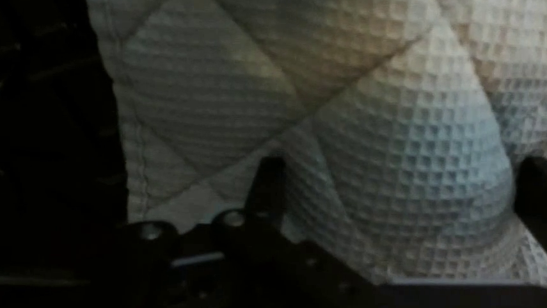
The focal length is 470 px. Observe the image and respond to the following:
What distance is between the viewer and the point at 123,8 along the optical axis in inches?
5.59

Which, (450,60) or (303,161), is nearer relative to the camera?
(450,60)

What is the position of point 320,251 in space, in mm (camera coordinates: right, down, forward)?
(10, 20, 97)

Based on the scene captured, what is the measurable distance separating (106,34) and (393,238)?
0.364 ft

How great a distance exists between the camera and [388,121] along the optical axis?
130mm

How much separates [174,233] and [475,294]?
0.067m

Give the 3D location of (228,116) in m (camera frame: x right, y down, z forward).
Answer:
(-0.014, -0.012, 0.152)

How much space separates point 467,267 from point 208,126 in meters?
0.099

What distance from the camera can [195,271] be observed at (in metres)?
0.116

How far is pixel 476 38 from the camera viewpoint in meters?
0.122

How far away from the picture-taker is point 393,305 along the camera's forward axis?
7.9 cm

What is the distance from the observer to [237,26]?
0.139 m

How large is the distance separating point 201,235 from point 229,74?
0.051 metres

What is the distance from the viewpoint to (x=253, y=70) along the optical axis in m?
0.142

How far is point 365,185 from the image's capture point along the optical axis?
143 millimetres

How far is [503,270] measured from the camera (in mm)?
168

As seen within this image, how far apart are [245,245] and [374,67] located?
0.058m

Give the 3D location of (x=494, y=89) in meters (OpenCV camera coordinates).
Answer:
(0.063, -0.018, 0.129)

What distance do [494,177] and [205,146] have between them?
0.095 metres

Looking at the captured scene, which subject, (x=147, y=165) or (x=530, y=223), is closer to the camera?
(x=530, y=223)

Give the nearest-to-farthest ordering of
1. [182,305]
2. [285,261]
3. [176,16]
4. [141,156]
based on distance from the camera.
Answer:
[285,261] < [182,305] < [176,16] < [141,156]

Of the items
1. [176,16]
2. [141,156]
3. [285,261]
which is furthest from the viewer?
[141,156]
